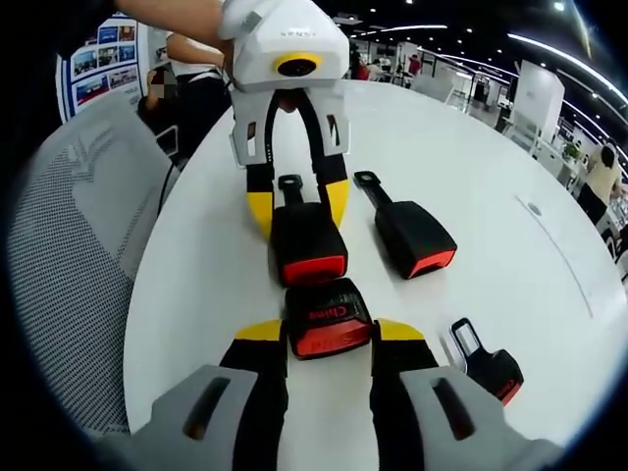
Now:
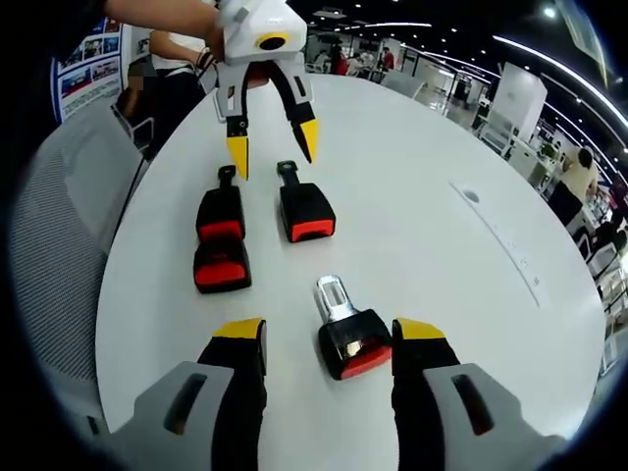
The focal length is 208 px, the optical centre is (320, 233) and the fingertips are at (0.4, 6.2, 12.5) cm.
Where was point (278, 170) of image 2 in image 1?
[356, 181]
